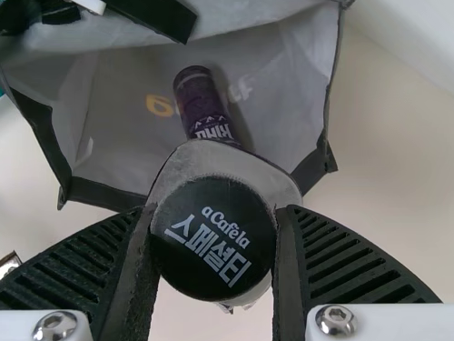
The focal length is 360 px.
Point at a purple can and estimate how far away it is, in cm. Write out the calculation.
Position in the image: (206, 120)
Opposite edges: (181, 119), (223, 103)
Apparent size = √((223 − 181)² + (119 − 103)²) = 45 px
True size ≈ 5.0 cm
Distance from the camera = focal length × true size / apparent size = 360 × 5.0 / 45 = 40.0 cm
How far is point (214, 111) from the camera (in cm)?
38.3
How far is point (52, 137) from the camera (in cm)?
25.4
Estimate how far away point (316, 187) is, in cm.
44.5
